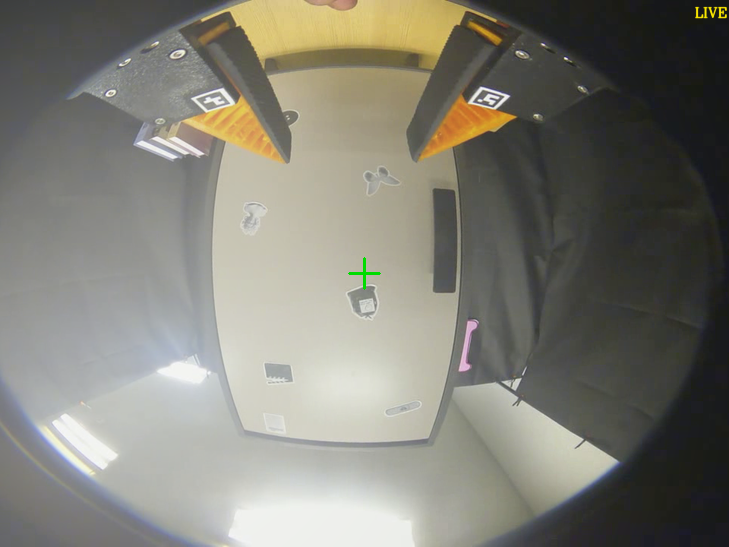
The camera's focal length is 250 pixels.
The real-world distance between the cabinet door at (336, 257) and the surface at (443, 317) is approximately 176 millimetres.
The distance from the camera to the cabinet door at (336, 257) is 318 millimetres.
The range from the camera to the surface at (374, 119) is 300 millimetres.
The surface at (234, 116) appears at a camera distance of 77 millimetres.
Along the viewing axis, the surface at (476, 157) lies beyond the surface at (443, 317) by 569 millimetres.
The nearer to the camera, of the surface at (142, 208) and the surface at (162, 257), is the surface at (142, 208).
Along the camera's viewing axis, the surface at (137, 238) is 628 millimetres out.
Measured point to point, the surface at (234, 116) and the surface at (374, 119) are 296 millimetres apart.
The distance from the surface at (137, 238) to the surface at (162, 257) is 156 millimetres.
